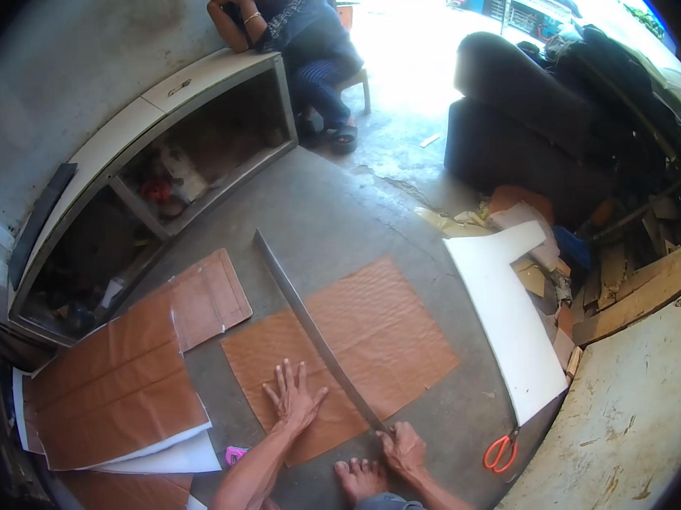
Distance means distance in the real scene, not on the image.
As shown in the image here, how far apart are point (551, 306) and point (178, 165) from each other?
136.0 cm

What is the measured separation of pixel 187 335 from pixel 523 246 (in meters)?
1.077

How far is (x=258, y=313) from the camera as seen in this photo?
2.135 ft

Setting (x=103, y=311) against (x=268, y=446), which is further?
(x=103, y=311)

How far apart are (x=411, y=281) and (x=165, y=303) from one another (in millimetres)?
718

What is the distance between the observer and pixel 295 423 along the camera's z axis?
43.7 centimetres

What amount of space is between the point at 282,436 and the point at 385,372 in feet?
0.941

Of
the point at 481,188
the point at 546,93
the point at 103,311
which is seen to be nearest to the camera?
the point at 546,93

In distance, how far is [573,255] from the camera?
0.716m

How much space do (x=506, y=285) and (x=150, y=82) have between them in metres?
1.399

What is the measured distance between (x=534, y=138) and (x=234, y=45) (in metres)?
1.079

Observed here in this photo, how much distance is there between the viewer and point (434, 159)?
3.695 ft

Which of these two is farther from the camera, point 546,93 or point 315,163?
point 315,163

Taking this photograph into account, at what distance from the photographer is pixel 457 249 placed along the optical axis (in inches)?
28.32

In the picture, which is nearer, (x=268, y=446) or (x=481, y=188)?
(x=268, y=446)

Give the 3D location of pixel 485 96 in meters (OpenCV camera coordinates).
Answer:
(0.465, -0.509, 0.627)

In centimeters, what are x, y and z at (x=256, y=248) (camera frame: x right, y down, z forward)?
(-24.6, -1.9, 73.9)

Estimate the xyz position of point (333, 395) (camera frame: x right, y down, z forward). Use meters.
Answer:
(-0.015, 0.329, 0.548)

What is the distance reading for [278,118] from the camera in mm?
860

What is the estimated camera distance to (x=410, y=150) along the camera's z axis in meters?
1.146

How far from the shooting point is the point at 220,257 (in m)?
0.724

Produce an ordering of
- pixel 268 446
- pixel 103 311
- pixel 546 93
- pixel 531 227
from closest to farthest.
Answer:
pixel 268 446, pixel 546 93, pixel 103 311, pixel 531 227

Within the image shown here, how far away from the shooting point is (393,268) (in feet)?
2.302
